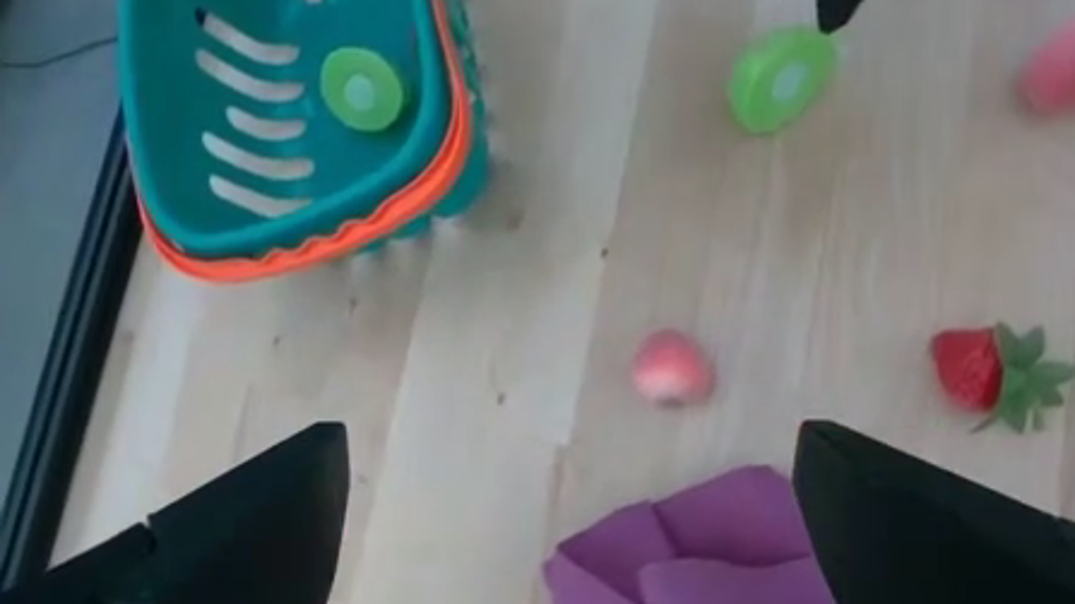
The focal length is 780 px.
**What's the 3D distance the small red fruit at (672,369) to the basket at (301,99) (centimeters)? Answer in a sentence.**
That's roughly 27.2 centimeters.

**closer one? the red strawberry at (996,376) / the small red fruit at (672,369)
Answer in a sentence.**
That's the red strawberry.

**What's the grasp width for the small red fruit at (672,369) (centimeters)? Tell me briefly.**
About 3.4 centimeters.

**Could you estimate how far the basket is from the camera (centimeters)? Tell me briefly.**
About 45.1 centimeters.

